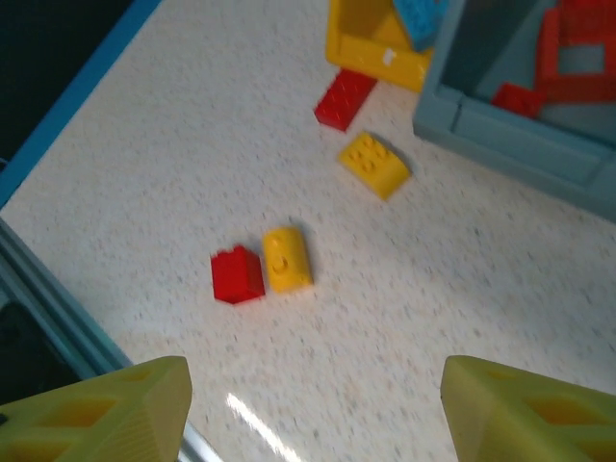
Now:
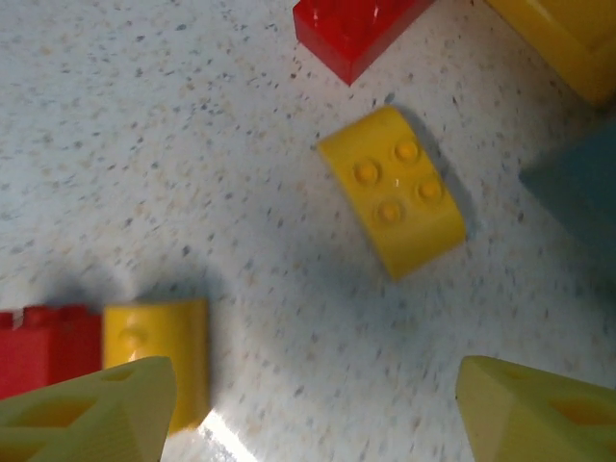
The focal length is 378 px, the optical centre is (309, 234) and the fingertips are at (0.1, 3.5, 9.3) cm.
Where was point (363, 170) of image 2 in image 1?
[353, 154]
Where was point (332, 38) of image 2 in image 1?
[333, 117]
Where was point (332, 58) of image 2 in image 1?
[335, 124]
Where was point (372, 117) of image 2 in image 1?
[356, 138]
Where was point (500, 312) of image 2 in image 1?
[439, 199]
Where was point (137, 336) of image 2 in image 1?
[277, 239]
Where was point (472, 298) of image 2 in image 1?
[424, 198]
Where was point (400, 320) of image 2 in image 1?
[393, 218]
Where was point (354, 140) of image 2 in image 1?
[348, 147]
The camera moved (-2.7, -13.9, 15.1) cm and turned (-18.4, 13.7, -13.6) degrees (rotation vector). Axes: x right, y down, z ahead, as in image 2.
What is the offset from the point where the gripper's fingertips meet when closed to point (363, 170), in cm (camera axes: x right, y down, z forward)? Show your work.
Same point in image 1: (353, 154)
Lens distortion: small
Corrected for the turn = (353, 154) rotated by (18.4, -13.7, 13.6) degrees = (298, 18)
Disparity in y = 18 - 170 = -152 px
Pixels from centre = 18 - 234 = -216 px
Depth = (focal length × move down - pixels from centre × move ahead) / disparity = (378 × (-13.9) - (-216) × 15.1) / (-152) = (-5254.2 - (-3261.6)) / (-152) = -1992.6 / (-152) = 13.1 cm
Right of the camera = (x - centre x) × depth / focal length = (363 - 309) × 13.1 / 378 = 1.9 cm
Down from the camera = (y - centre y) × depth / focal length = (170 - 234) × 13.1 / 378 = -2.2 cm
From the fingertips = (right, down, depth) - fingertips = (1.9, -2.2, 13.1) - (0.1, 3.5, 9.3) = (1.8, -5.7, 3.8) cm
Would the fingertips close on that exact spot? no
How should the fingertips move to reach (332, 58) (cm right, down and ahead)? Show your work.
Same point in image 1: (335, 124)
Lens distortion: small
Corrected for the turn = (335, 124) rotated by (18.4, -13.7, 13.6) degrees = (287, -27)
Disparity in y = -27 - 58 = -85 px
Pixels from centre = -27 - 234 = -261 px
Depth = (focal length × move down - pixels from centre × move ahead) / disparity = (378 × (-13.9) - (-261) × 15.1) / (-85) = (-5254.2 - (-3941.1)) / (-85) = -1313.1 / (-85) = 15.4 cm
Right of the camera = (x - centre x) × depth / focal length = (332 - 309) × 15.4 / 378 = 0.9 cm
Down from the camera = (y - centre y) × depth / focal length = (58 - 234) × 15.4 / 378 = -7.2 cm
From the fingertips = (right, down, depth) - fingertips = (0.9, -7.2, 15.4) - (0.1, 3.5, 9.3) = (0.8, -10.7, 6.1) cm
Would the fingertips close on that exact spot? no
